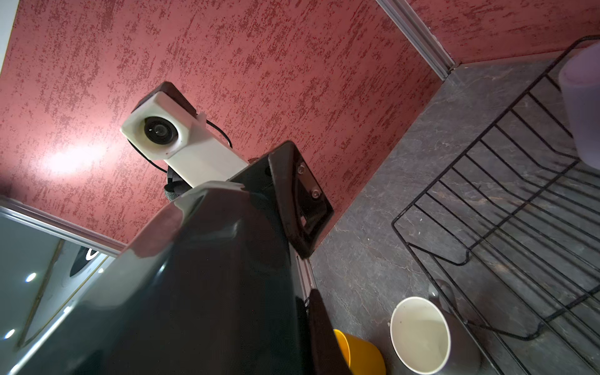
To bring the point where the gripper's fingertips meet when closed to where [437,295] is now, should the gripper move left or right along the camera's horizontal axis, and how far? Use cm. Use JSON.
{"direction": "right", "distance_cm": 19.6}

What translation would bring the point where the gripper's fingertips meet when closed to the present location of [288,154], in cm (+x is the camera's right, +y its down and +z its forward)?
(-0.4, -6.8, 5.0)

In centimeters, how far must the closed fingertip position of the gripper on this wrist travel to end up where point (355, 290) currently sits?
49.4

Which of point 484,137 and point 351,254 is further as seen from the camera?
point 351,254

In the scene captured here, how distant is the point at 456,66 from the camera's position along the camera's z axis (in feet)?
2.031

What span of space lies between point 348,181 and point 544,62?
1.632ft

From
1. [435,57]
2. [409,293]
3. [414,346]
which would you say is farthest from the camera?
[435,57]

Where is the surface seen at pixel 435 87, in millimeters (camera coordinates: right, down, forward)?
(446, -286, 676)

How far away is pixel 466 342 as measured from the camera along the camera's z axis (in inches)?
10.64

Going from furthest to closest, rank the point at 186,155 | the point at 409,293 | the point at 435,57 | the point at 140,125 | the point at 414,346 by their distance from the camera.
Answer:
the point at 435,57 → the point at 409,293 → the point at 414,346 → the point at 186,155 → the point at 140,125

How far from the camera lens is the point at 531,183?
1.057ft

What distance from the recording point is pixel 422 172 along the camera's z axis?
20.51 inches

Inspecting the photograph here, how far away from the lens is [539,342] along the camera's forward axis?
0.256m

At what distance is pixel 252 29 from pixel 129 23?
290mm

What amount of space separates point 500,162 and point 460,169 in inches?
2.58

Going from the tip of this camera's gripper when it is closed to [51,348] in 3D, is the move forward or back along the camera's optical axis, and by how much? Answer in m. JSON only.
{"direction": "back", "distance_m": 0.048}

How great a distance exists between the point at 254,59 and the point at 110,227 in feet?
2.191

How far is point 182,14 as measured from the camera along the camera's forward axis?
1.690ft

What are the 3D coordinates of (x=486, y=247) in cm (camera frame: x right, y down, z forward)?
(30.9, 9.9, 34.2)

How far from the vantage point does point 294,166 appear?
141mm

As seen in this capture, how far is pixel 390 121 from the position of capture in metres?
0.693

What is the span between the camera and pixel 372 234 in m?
0.559

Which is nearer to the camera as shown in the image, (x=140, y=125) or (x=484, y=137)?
(x=140, y=125)

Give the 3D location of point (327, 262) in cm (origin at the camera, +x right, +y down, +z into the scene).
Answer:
(9.6, 23.4, 66.0)

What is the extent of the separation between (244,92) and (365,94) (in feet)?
1.188

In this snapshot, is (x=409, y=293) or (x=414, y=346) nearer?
(x=414, y=346)

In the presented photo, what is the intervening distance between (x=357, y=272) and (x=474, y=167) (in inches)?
13.26
